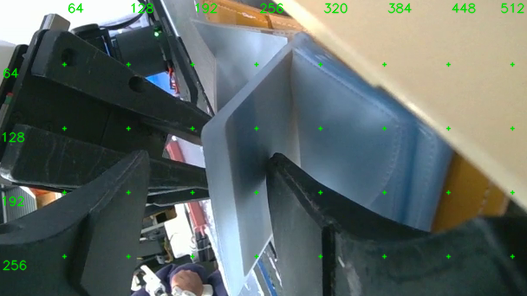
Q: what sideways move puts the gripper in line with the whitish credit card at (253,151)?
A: Right by 1.6cm.
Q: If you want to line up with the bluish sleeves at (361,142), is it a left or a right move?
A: Right.
